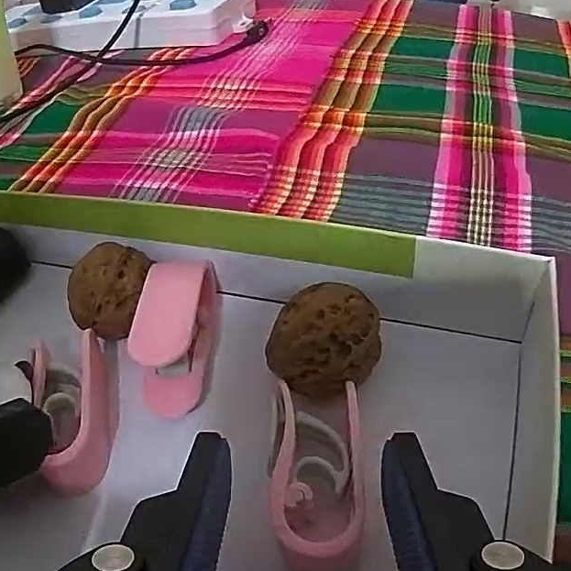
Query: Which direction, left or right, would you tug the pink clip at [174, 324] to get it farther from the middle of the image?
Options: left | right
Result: left
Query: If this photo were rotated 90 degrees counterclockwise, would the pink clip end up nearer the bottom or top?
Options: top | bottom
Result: bottom
